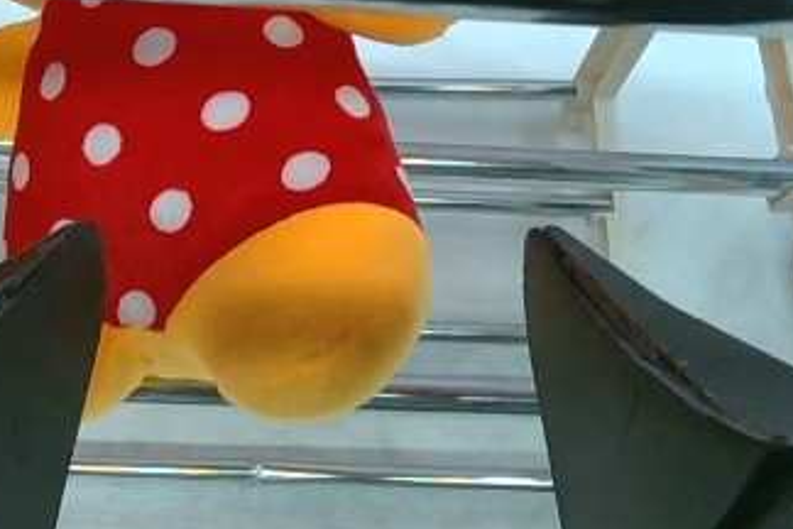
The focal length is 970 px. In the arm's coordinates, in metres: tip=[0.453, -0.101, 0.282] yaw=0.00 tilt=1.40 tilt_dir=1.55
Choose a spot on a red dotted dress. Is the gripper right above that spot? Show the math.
Red dotted dress: at (184, 128)
Going straight down, the gripper lands at: (314, 273)
Error right in the picture ≈ -0.025 m
Error up in the picture ≈ 0.029 m
Picture right, in the arm's axes = (cos(yaw), sin(yaw)) = (cos(0.00), sin(0.00)) = (1.000, 0.000)
Picture up, in the arm's axes = (-sin(yaw), cos(yaw)) = (0.000, 1.000)
Move = error right × picture right + error up × picture up = -0.025 × (1.000, 0.000) + 0.029 × (0.000, 1.000) = (-0.025, 0.029) m
Target = tip + move = (0.453, -0.101) + (-0.025, 0.029) = (0.428, -0.072) m
Distance to move = √((-0.025)² + 0.029²) = 0.038 m
Lined up (within 0.02 m)? 0.038 ≥ 0.02, so no
